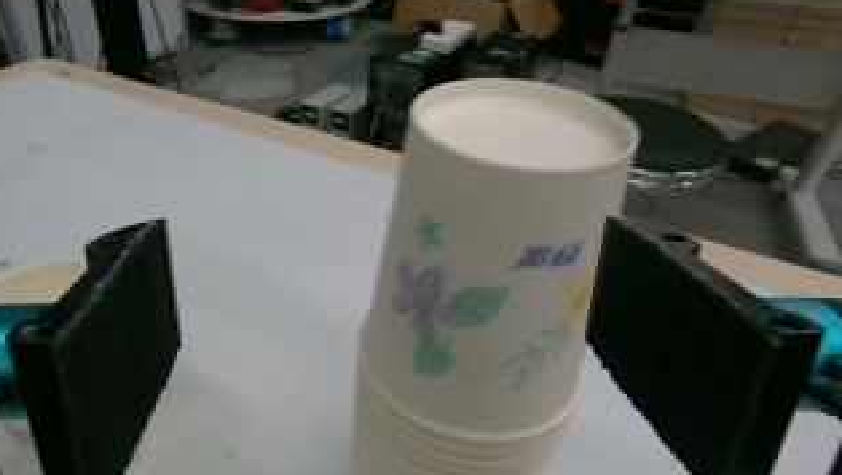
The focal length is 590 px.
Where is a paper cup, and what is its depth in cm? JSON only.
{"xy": [521, 146], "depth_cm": 13.3}
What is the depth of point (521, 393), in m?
0.155
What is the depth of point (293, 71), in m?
2.503
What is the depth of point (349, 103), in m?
1.859
